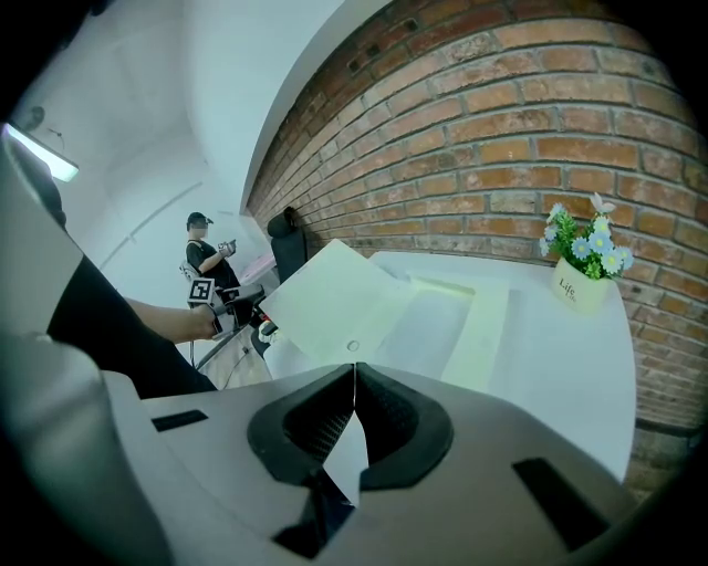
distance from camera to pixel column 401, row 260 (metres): 0.60
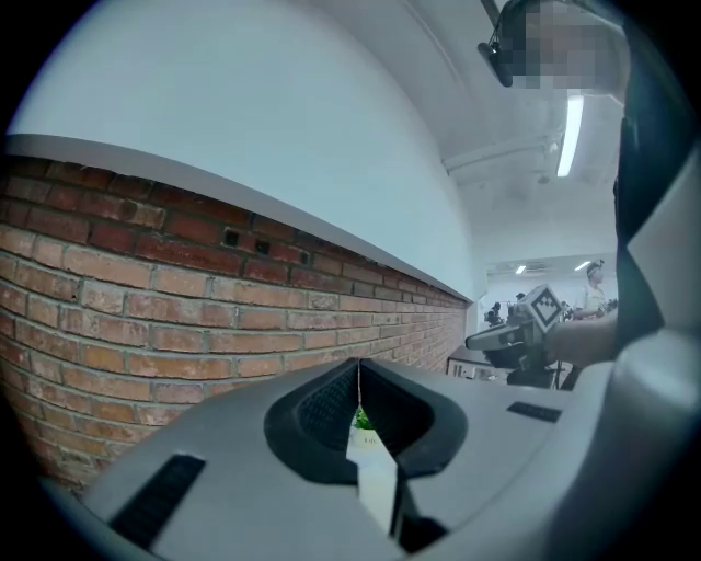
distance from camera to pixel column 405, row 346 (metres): 0.87
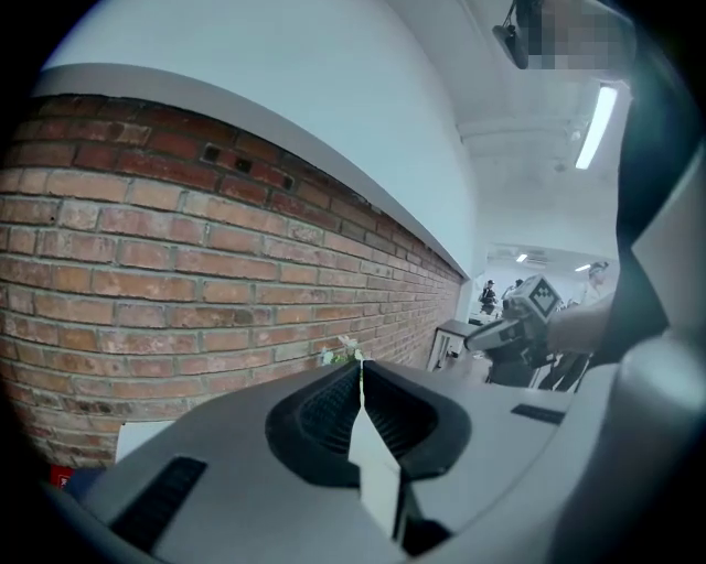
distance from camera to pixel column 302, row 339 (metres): 0.49
